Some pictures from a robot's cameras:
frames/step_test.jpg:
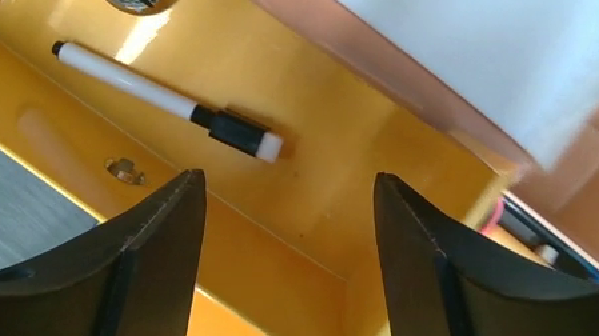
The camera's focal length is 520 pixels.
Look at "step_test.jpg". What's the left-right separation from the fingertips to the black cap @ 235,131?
left: 23 mm

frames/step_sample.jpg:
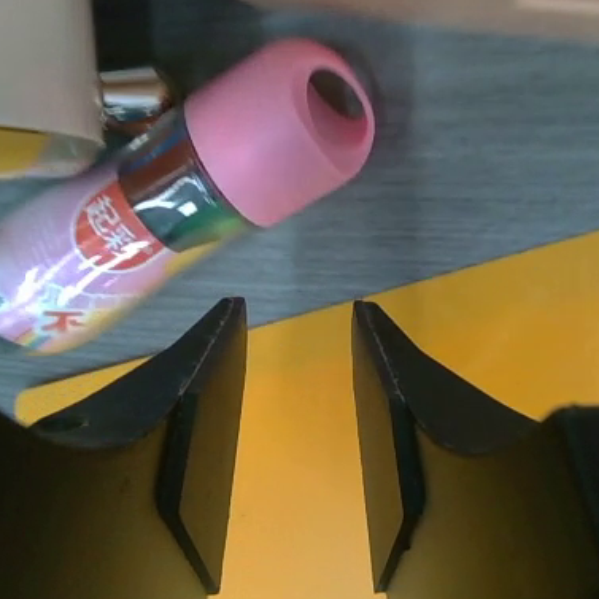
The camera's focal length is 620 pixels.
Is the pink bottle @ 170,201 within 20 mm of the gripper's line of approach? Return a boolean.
false

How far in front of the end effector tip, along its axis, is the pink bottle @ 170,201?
around 32 mm

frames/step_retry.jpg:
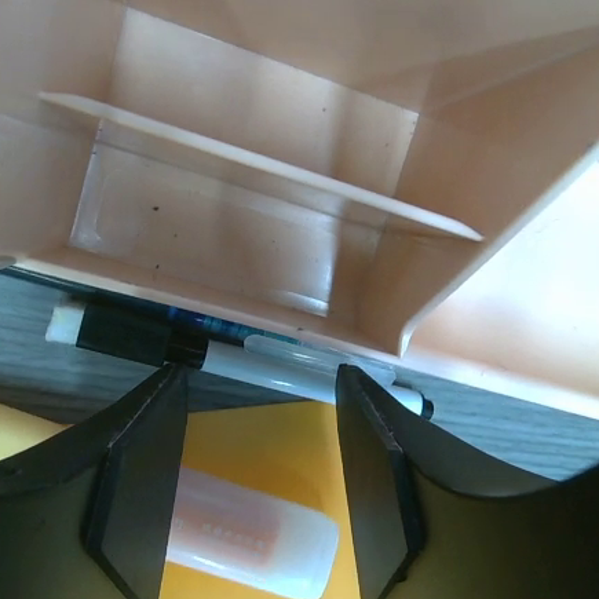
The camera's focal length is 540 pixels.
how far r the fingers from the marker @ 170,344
around 26 mm

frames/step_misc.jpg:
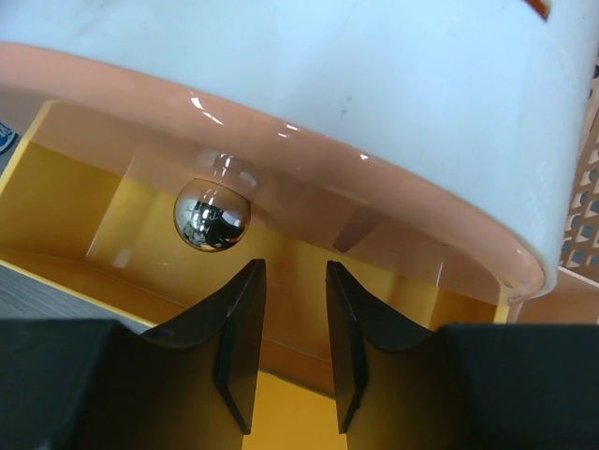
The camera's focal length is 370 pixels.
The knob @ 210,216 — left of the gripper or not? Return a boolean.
true

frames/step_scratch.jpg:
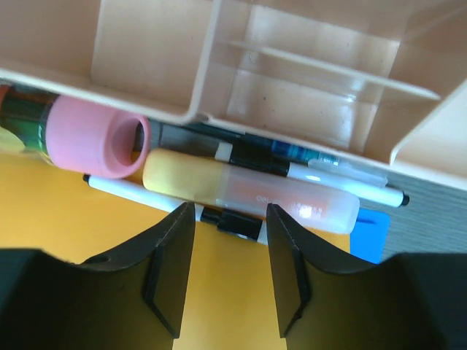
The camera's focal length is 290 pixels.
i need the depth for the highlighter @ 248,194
around 149 mm

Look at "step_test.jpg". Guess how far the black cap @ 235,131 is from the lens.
around 221 mm

